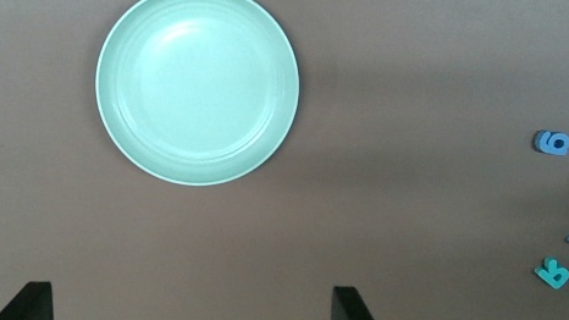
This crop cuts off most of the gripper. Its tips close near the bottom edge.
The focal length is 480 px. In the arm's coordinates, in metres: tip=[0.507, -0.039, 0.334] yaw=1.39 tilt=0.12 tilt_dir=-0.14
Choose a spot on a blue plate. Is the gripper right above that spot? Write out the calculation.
Blue plate: at (197, 78)
Going straight down, the gripper lands at: (211, 121)
Offset right in the image ~ -0.013 m
Offset up in the image ~ 0.045 m
Image right, in the arm's axes = (cos(yaw), sin(yaw)) = (cos(1.39), sin(1.39)) = (0.180, 0.984)
Image up, in the arm's axes = (-sin(yaw), cos(yaw)) = (-0.984, 0.180)
Move = offset right * image right + offset up * image up = -0.013 * (0.180, 0.984) + 0.045 * (-0.984, 0.180) = (-0.047, -0.005) m
New position = tip + move = (0.507, -0.039) + (-0.047, -0.005) = (0.460, -0.044) m
Distance to move = sqrt((-0.047)**2 + (-0.005)**2) = 0.047 m
Lined up (within 0.02 m)? 0.047 >= 0.02, so no
